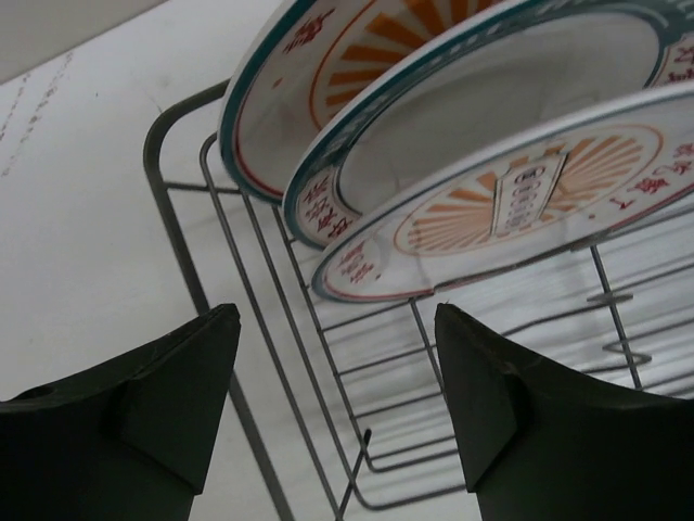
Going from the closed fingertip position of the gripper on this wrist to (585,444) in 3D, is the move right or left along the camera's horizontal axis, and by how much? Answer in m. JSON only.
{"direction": "right", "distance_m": 0.036}

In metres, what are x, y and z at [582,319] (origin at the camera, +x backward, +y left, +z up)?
(-0.272, -0.150, -0.034)

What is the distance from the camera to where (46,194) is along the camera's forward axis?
0.310 meters

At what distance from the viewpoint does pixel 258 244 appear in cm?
29.3

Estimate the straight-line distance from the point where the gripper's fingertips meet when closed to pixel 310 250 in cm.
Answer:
14.3

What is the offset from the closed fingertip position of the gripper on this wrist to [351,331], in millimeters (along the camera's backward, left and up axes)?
(-142, -7, -28)

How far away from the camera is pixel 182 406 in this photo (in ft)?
0.335

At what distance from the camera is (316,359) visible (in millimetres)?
296

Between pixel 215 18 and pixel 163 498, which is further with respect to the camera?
pixel 215 18

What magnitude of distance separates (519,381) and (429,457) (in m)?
0.245

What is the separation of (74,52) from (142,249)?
0.477 ft

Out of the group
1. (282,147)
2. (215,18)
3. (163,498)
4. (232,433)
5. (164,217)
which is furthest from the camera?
(232,433)

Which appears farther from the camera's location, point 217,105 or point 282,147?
point 217,105

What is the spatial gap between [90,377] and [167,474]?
0.028 metres

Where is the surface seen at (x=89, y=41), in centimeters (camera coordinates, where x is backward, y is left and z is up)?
(-29.4, 18.3, 15.7)

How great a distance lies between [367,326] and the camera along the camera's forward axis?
0.949 feet

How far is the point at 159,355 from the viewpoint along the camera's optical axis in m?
0.097

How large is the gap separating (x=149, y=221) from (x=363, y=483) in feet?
0.796

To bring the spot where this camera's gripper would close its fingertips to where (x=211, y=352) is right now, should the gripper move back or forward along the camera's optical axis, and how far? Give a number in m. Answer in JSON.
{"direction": "back", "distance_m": 0.026}

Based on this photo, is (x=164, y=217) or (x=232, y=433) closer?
(x=164, y=217)

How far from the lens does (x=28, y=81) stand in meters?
0.303

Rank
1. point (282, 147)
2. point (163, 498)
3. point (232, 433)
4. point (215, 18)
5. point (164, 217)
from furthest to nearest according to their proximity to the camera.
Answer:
1. point (232, 433)
2. point (215, 18)
3. point (164, 217)
4. point (282, 147)
5. point (163, 498)

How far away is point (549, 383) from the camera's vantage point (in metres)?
0.076

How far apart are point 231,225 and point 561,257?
21.9 cm

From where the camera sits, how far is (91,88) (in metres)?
0.298

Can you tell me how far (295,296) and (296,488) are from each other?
143mm

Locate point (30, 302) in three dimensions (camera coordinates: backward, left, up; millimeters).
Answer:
(-321, 244, -27)
